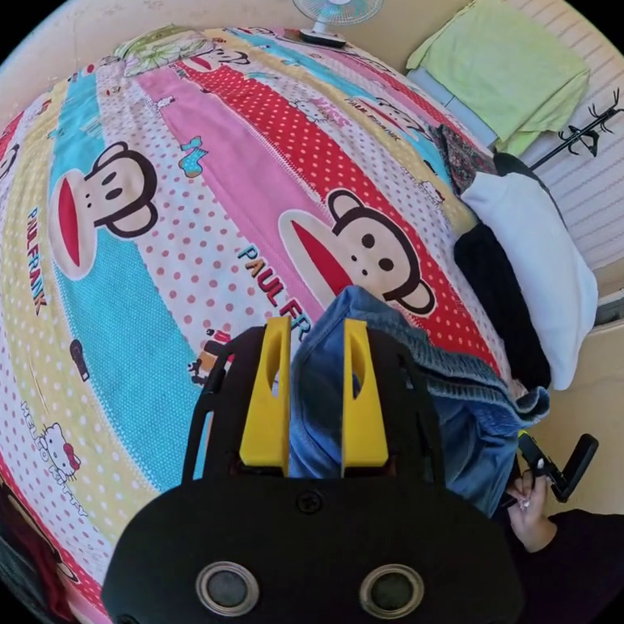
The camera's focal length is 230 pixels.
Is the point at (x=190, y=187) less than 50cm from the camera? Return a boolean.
True
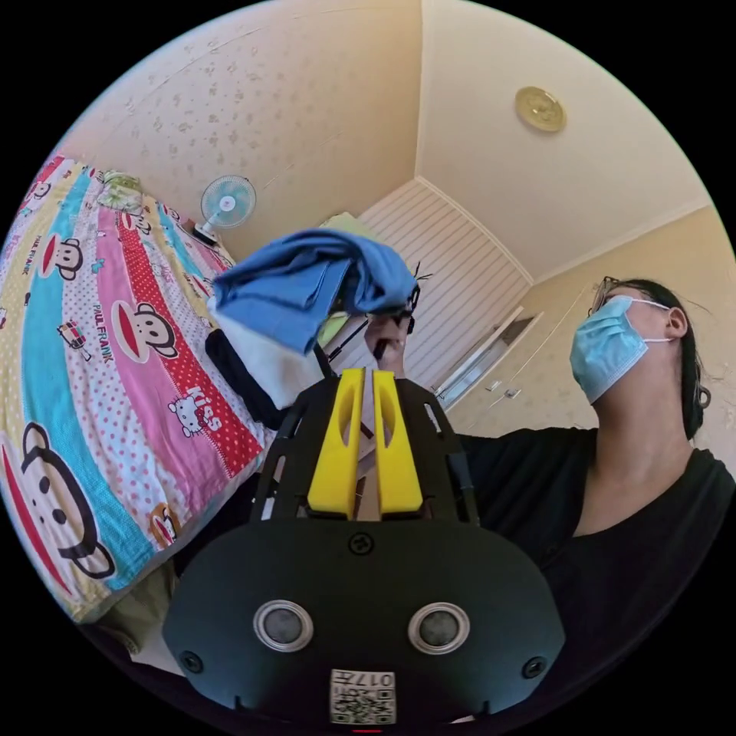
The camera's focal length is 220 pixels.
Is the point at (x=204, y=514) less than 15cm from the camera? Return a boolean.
False
